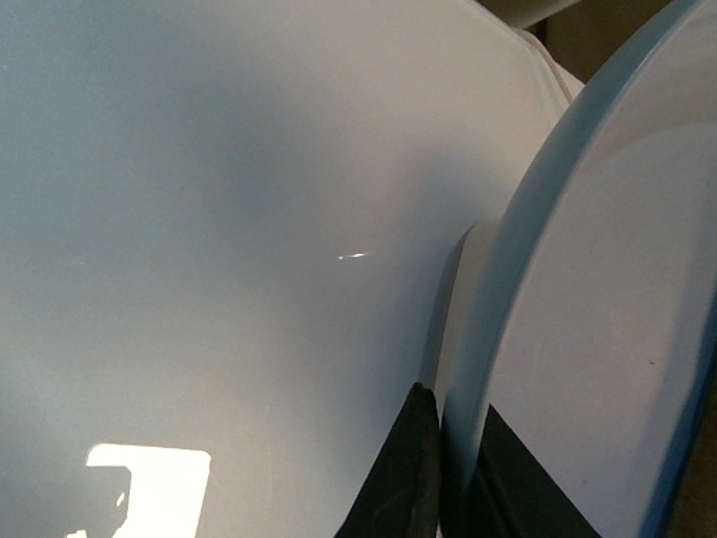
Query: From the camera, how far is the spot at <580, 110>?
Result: 8.5cm
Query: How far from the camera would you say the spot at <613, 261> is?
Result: 12.1cm
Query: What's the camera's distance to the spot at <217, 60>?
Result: 40.9cm
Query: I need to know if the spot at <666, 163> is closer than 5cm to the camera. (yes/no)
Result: No
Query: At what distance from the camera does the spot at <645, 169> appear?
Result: 12.2cm
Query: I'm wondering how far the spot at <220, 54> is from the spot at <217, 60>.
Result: 0.5cm
